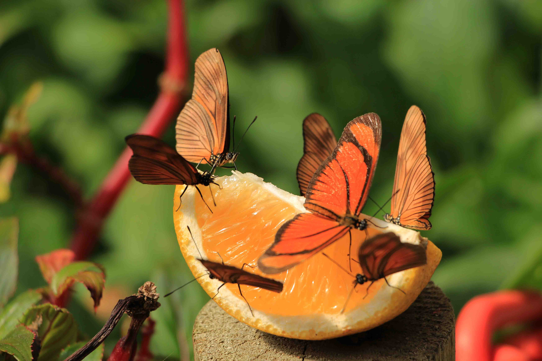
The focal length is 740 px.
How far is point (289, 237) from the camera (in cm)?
21.6
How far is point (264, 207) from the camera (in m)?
0.257
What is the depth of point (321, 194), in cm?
22.9
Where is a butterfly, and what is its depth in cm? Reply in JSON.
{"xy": [330, 198], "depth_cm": 22.9}
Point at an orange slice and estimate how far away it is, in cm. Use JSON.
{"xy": [301, 281], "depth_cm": 24.0}
